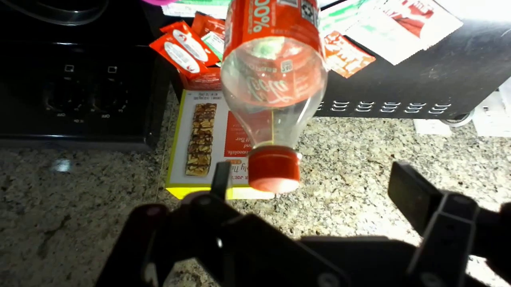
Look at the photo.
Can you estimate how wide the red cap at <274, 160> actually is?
Just about 2.8 centimeters.
